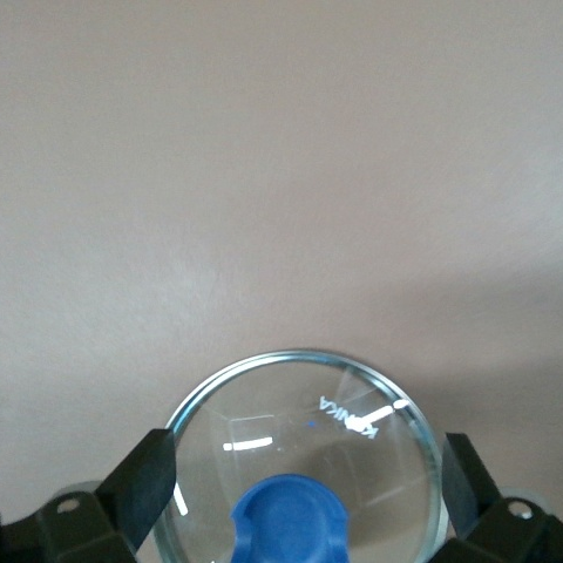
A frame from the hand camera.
Is the blue knob at (291,520) inside 200 millimeters of the manipulator's finger tips?
Answer: Yes.
Say whether the lid at (311,424) is less than 200 millimeters from the pincer tips.
Answer: Yes.
